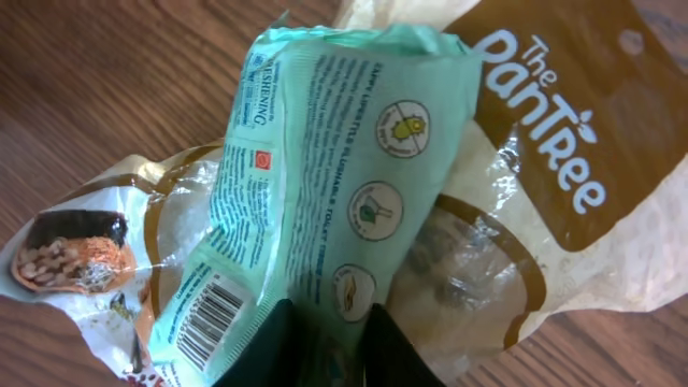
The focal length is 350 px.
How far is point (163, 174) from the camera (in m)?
0.125
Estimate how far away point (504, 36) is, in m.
0.090
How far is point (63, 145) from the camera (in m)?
0.163
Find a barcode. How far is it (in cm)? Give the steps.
Pixel: (218, 302)
Endpoints: (186, 356), (231, 282)
Size in the image = √((231 − 186)² + (356 − 282)²) = 87 px
Real size ≈ 2.7 cm
Distance = focal length × real size ÷ size in the image = 350 × 2.7 ÷ 87 = 10.9 cm
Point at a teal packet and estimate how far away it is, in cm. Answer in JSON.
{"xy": [355, 101], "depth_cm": 8.3}
